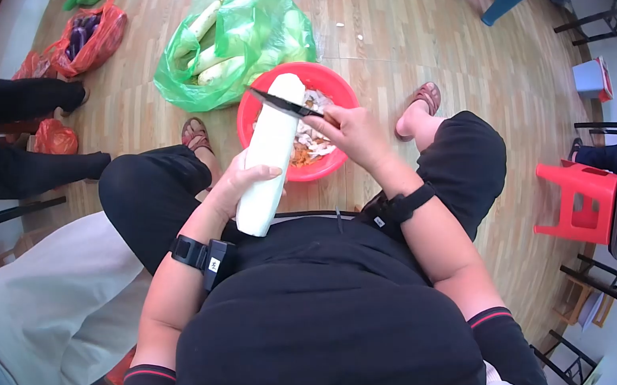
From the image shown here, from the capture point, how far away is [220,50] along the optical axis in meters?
0.539

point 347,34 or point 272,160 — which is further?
point 347,34

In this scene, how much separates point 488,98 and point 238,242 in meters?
1.022

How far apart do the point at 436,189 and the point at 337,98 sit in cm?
45.8

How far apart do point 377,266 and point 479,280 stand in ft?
0.471

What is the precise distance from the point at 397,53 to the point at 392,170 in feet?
2.018

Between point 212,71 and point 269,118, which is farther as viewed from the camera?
point 212,71

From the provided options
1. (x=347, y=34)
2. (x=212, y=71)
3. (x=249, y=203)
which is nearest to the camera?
(x=249, y=203)

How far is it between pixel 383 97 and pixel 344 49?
20.5 cm

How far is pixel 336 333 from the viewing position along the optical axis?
0.163 m

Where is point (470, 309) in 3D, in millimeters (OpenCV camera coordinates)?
(179, 131, 205)

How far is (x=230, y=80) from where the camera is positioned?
48.9 centimetres

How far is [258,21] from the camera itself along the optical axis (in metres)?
0.533

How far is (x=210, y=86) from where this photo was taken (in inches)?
20.39

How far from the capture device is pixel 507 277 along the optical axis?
87.8 centimetres

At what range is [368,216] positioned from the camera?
37.9 centimetres

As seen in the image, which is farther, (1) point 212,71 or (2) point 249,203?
(1) point 212,71

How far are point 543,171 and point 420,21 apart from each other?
0.945 metres

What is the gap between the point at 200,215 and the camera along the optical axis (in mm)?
312

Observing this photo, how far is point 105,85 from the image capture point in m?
0.630

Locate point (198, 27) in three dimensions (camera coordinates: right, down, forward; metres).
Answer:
(-0.362, -0.533, 0.598)

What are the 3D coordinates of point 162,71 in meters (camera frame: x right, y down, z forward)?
(-0.370, -0.304, 0.479)

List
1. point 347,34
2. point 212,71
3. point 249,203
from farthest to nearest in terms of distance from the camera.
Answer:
point 347,34, point 212,71, point 249,203
